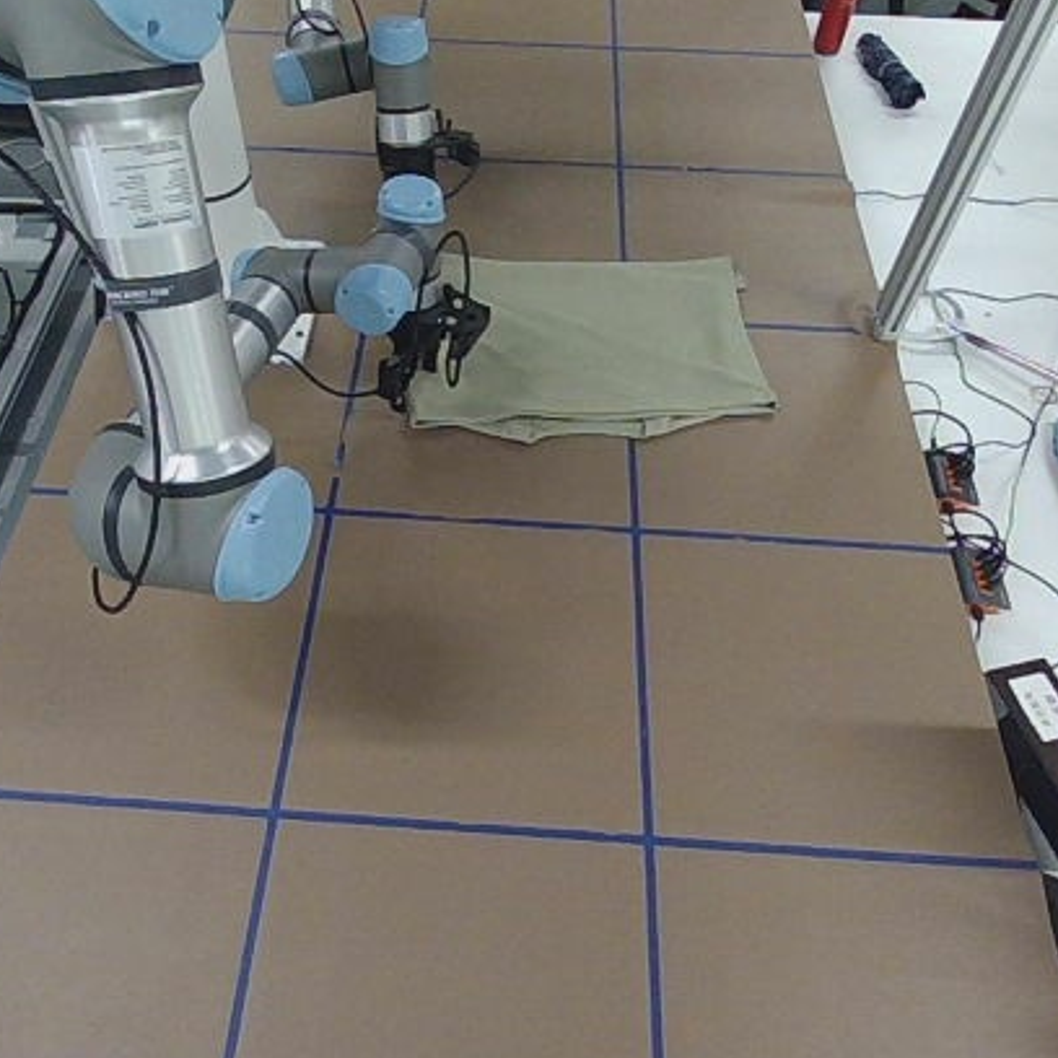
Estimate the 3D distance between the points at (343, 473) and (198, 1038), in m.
0.690
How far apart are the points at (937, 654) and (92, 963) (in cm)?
98.3
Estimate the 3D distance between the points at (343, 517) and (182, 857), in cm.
46.2
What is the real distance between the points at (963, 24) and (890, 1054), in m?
2.221
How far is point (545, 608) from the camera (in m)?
1.166
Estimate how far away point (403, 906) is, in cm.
96.7
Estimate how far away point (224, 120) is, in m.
1.213
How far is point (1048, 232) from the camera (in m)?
1.764
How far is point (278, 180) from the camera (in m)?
1.664
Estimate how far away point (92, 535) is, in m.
0.823
